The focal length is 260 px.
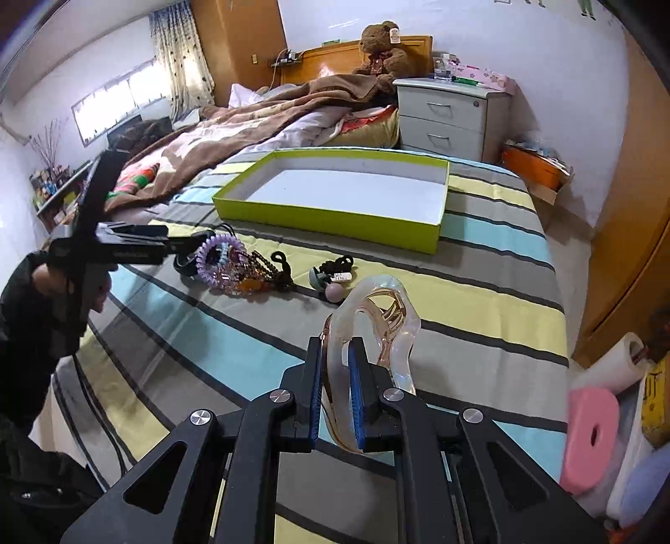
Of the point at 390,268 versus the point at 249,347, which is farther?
the point at 390,268

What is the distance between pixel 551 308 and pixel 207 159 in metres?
0.887

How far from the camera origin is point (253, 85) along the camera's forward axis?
167.4 cm

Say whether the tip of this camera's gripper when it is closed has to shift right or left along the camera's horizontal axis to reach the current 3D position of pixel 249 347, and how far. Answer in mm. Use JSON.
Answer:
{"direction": "left", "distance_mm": 66}

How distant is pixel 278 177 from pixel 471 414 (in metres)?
0.394

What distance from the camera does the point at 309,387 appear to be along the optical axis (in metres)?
0.085

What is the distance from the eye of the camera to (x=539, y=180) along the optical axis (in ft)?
2.592

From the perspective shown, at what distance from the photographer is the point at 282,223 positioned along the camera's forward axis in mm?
279

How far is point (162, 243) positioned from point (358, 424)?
8.62 inches

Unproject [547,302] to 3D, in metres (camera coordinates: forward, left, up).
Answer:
(0.166, -0.187, -0.019)

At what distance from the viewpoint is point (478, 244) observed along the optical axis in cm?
22.4

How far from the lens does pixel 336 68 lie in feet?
4.491

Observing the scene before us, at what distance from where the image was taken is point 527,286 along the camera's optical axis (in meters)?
0.181

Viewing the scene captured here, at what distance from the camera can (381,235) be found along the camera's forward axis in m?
0.235

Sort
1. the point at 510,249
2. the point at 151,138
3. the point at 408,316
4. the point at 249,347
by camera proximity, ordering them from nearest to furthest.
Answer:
the point at 408,316 → the point at 249,347 → the point at 510,249 → the point at 151,138

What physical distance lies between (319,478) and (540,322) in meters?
0.198

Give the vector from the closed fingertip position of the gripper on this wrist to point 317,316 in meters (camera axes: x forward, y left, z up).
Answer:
(0.069, 0.013, 0.009)

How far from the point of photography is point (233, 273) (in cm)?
22.2

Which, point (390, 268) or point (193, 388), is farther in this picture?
point (390, 268)

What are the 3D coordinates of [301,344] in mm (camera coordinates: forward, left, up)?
(184, 23, -46)

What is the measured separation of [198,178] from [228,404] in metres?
0.672

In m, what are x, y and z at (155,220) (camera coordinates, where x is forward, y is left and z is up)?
(0.370, 0.314, 0.107)

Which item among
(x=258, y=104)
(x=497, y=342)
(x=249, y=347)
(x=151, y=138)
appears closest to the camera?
(x=497, y=342)

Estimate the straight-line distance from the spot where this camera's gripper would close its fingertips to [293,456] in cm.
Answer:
7.5

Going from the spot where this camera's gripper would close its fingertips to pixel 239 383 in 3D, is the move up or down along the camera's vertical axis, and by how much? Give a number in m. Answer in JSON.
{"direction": "down", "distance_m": 0.037}

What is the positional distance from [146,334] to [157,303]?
0.040 m

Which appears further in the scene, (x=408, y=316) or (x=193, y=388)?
(x=193, y=388)
